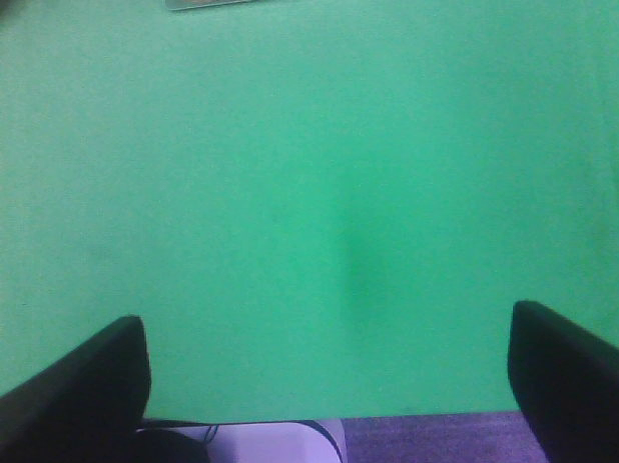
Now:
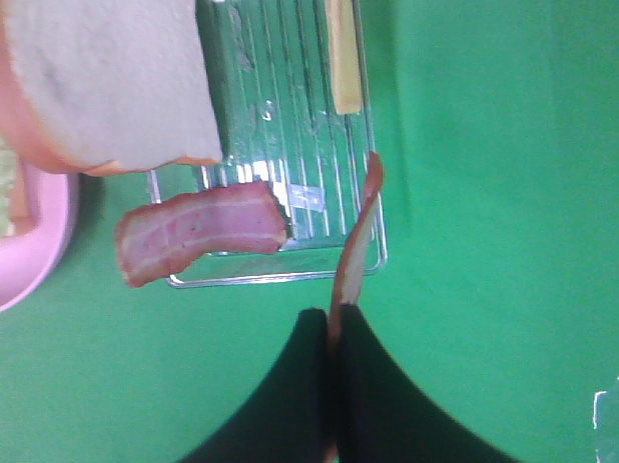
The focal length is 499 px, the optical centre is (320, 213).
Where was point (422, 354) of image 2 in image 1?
[417, 118]
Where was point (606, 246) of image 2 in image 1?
out of view
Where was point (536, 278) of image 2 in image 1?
[548, 17]
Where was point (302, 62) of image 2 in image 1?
out of view
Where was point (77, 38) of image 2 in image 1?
out of view
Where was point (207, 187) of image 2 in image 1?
out of view
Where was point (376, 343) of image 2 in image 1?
on the gripper
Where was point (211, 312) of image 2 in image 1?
[163, 80]
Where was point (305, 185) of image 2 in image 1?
out of view
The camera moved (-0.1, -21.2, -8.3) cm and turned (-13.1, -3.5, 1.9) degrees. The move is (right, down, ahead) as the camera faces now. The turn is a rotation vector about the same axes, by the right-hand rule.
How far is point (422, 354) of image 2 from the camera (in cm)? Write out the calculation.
Match in image 1: (417, 118)
Lens distortion: small
Corrected for the turn = (417, 118) rotated by (13.1, 3.5, -1.9) degrees = (452, -14)
Parallax in y = -14 - 354 = -368 px
Pixels from centre = -14 - 213 = -227 px
Depth = (focal length * move down - pixels from centre * move ahead) / parallax = (499 * (-21.2) - (-227) * (-8.3)) / (-368) = (-10578.8 - 1884.1) / (-368) = -12462.9 / (-368) = 33.9 cm
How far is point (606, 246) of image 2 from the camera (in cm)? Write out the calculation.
Match in image 1: out of view, so can't triangulate
Estimated depth: about 31.0 cm
